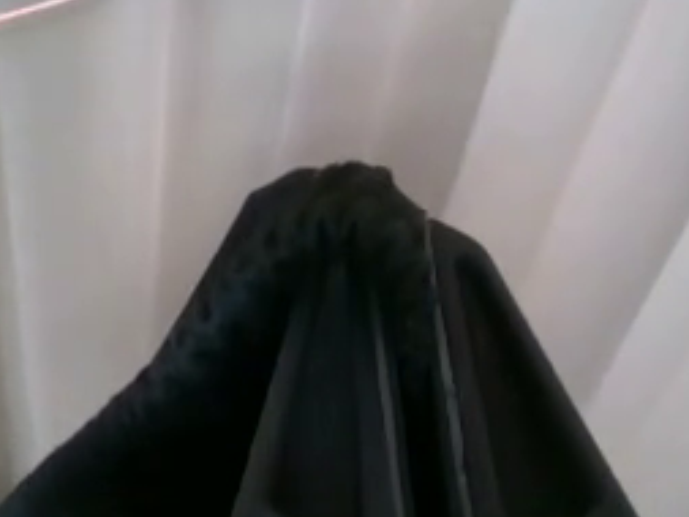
closer to camera (point [439, 115] vs point [243, 306])	Point [243, 306].
sensor-to-point [649, 493] distance	922 mm.
point [622, 170] observed depth	675 mm.
depth reading for point [420, 178]	715 mm.
